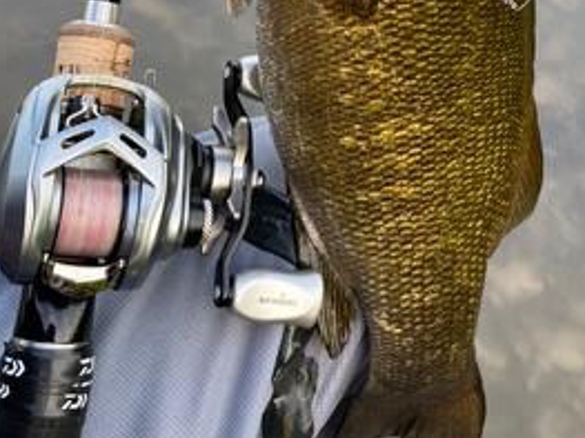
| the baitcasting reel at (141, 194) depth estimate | 42.7 cm. |
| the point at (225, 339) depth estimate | 50.6 cm. |
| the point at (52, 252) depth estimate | 41.8 cm. |
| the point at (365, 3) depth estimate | 48.9 cm. |
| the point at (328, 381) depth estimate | 52.7 cm. |
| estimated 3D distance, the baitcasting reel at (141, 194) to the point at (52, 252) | 3.6 cm. |
